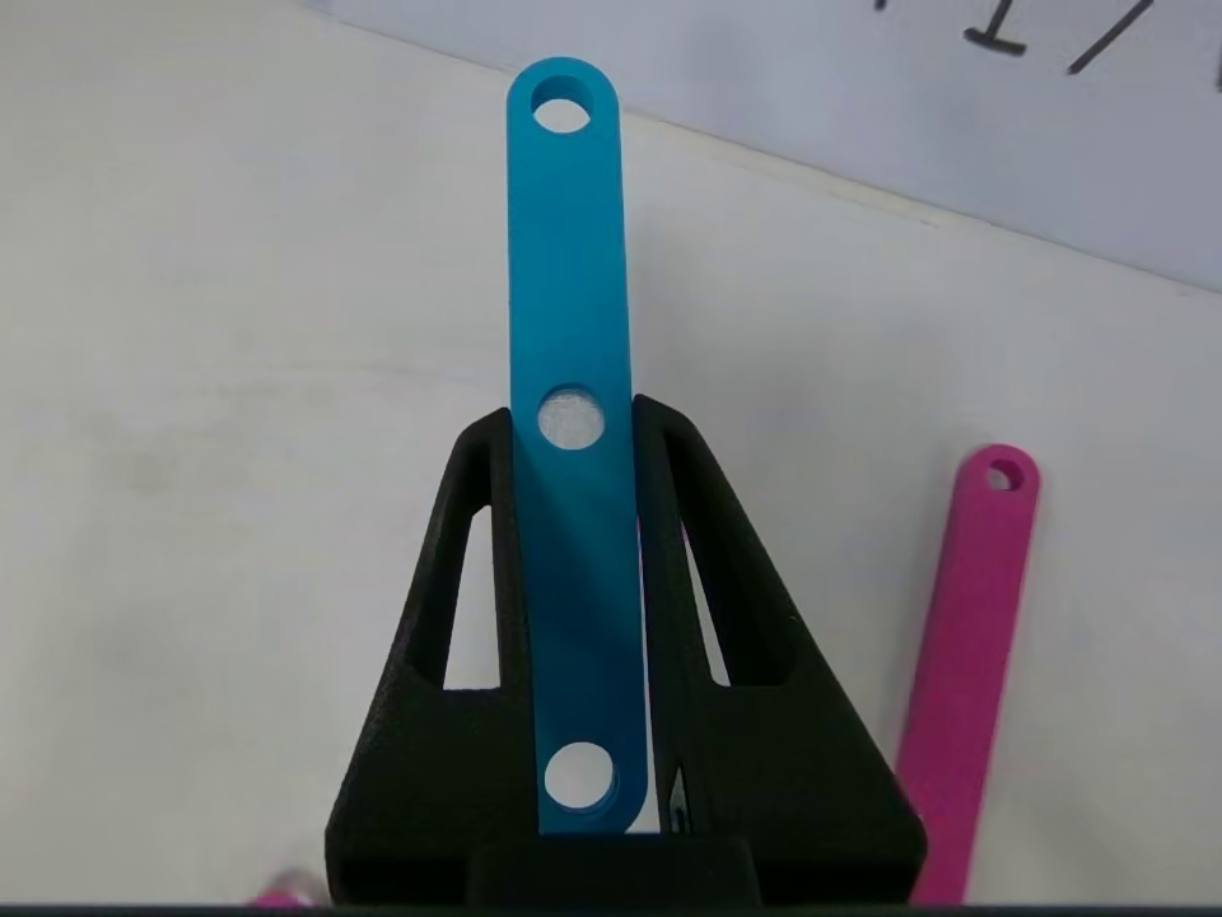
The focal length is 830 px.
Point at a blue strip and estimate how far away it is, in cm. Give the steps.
Position in the image: (573, 320)
Edges: (513, 448), (631, 442)
Span in pixels = sqrt((631 - 513)**2 + (448 - 442)**2) = 118 px
Actual span ~ 1.8 cm
Depth = focal length * actual span / span in pixels = 830 * 1.8 / 118 = 12.7 cm
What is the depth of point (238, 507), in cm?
23.5
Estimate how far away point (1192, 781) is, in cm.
19.0
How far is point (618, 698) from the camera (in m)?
0.119
